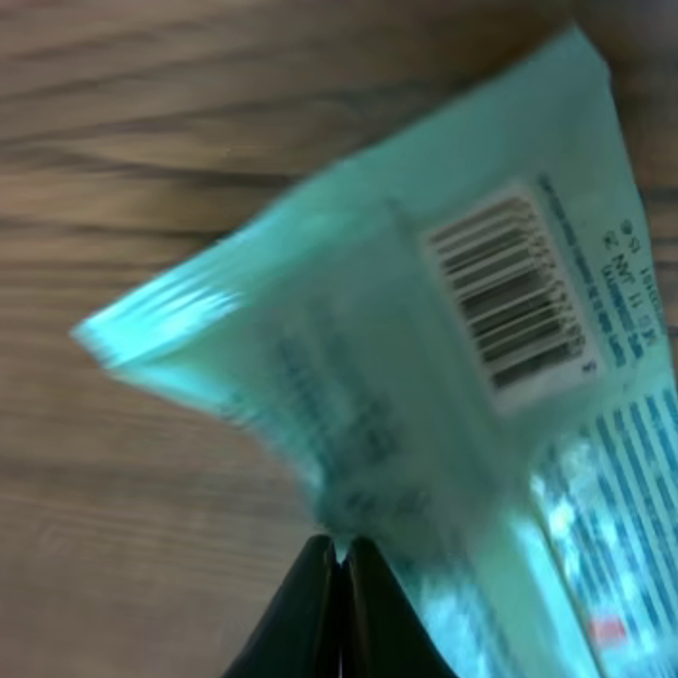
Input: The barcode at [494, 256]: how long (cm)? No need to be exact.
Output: About 3cm.
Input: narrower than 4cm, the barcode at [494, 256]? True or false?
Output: True.
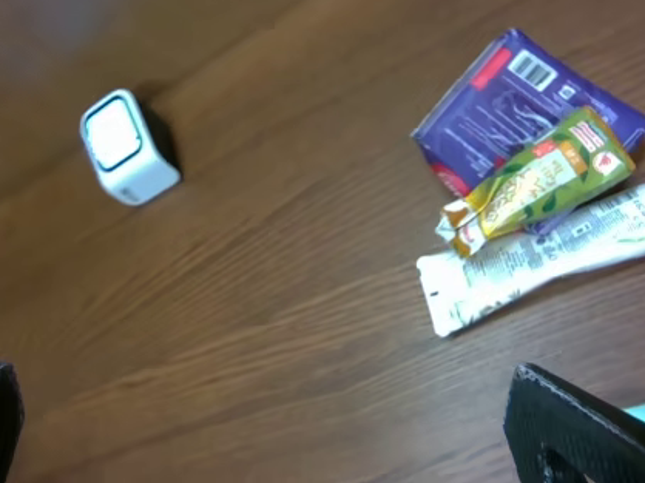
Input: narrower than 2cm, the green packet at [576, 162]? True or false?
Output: False.
